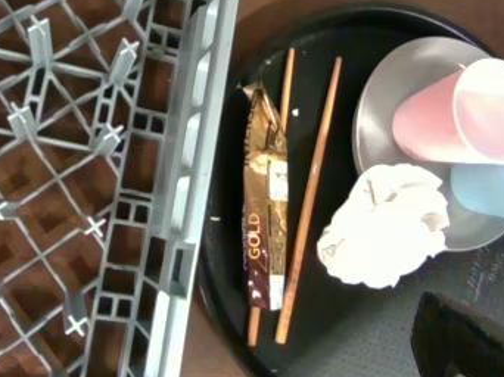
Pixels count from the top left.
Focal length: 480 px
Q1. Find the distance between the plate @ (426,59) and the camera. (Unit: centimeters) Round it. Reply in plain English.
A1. The plate @ (426,59) has a depth from the camera of 42 cm.

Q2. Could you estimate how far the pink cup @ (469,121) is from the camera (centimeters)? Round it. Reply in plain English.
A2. The depth of the pink cup @ (469,121) is 34 cm.

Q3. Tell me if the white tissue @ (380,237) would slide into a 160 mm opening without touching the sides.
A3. Yes

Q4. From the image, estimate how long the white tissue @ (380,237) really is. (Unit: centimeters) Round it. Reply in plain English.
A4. The object referred to as the white tissue @ (380,237) is roughly 10 cm long.

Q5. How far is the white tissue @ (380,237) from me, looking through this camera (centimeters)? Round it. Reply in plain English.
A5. From the viewpoint of this photo, the white tissue @ (380,237) is 35 cm away.

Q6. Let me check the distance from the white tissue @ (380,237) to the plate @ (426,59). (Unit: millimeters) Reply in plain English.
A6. The plate @ (426,59) lies at a distance from the white tissue @ (380,237) of about 173 mm.

